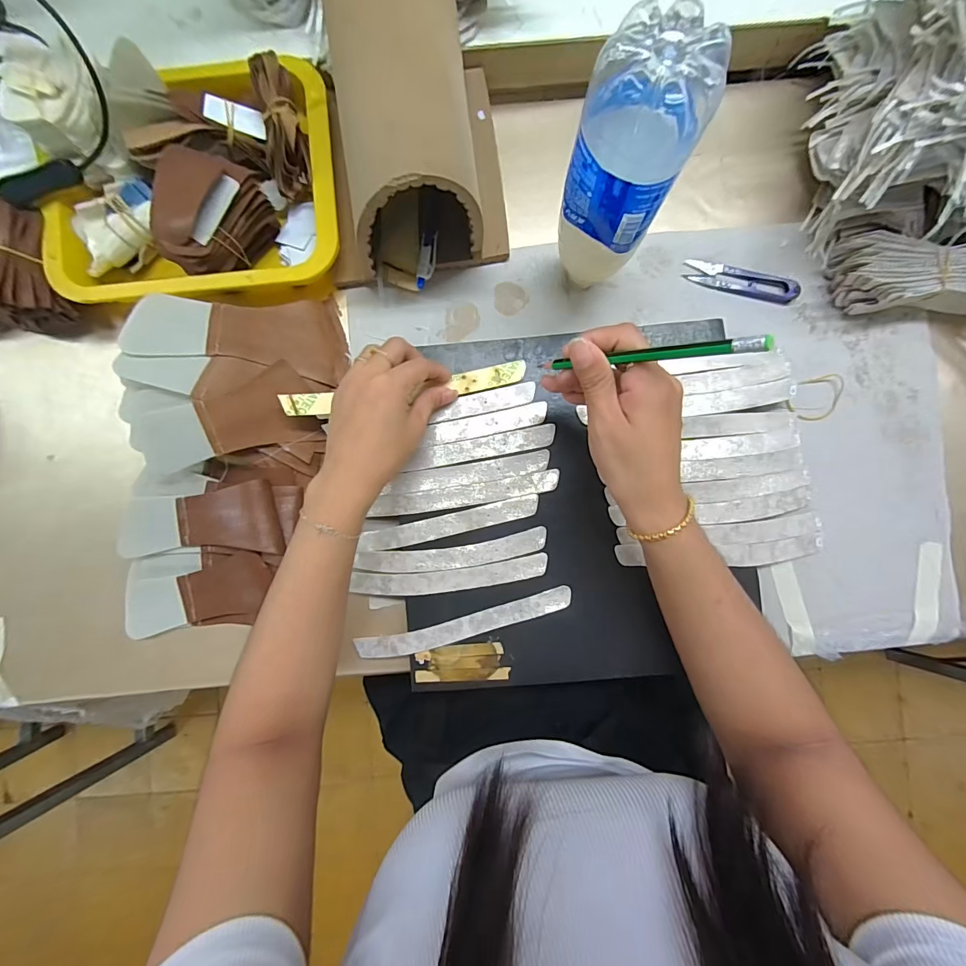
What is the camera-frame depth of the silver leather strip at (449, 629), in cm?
36.7
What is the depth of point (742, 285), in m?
0.384
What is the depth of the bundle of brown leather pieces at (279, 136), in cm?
36.1
